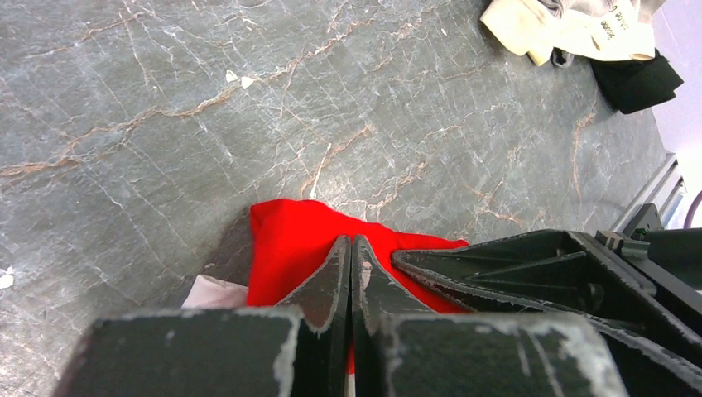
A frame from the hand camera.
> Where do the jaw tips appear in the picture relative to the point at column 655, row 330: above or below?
above
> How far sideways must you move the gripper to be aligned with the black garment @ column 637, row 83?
right: 31.6cm
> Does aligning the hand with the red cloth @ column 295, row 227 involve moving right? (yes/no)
no
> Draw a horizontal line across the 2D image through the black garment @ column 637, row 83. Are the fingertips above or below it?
below
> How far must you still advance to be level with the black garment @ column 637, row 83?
26.8cm
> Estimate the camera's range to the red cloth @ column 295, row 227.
13.4cm
